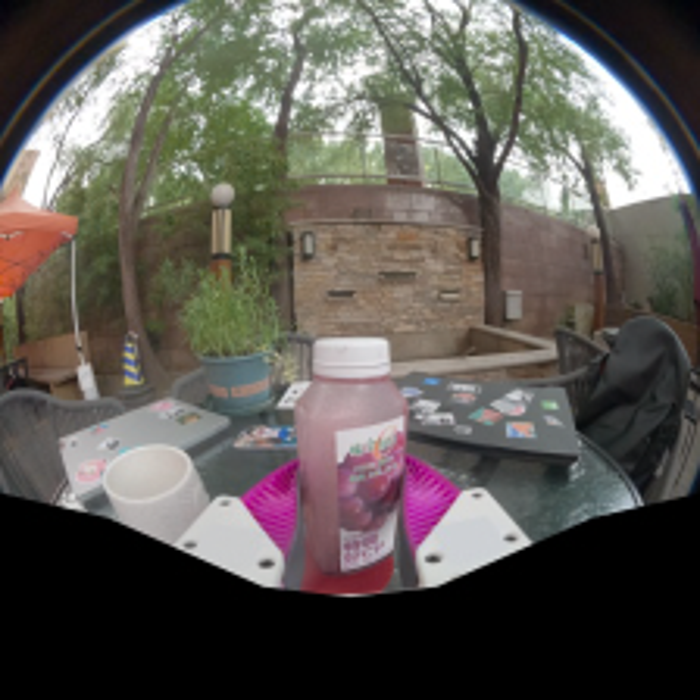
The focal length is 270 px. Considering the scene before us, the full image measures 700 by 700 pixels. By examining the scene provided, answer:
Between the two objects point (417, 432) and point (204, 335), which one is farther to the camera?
point (204, 335)

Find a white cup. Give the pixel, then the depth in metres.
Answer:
[154,485], 0.176 metres

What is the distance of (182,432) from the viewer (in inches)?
14.30

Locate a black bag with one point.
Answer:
(635, 392)

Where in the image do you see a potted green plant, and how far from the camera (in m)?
(232, 335), 0.458 m

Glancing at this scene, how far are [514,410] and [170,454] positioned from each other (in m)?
0.462

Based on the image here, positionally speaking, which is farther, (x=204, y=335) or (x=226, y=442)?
(x=204, y=335)

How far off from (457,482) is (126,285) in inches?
135.17

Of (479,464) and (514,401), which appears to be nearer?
(479,464)

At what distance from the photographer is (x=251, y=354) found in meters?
0.465

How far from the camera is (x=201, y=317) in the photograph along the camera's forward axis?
457mm

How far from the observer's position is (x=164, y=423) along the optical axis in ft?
1.266

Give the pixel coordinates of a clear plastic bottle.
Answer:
(351, 464)

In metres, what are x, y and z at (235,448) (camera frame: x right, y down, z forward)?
(-0.172, 0.149, 0.361)

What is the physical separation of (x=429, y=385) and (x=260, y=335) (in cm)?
34.1

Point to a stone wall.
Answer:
[392,276]

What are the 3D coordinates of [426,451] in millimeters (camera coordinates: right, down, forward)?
(102, 141, 346)

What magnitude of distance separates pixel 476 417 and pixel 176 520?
39.8cm

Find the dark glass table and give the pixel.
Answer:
[532,485]

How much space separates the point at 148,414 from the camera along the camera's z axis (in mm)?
419

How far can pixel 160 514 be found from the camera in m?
0.122

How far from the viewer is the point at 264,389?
1.636 ft

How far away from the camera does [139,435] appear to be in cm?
32.6
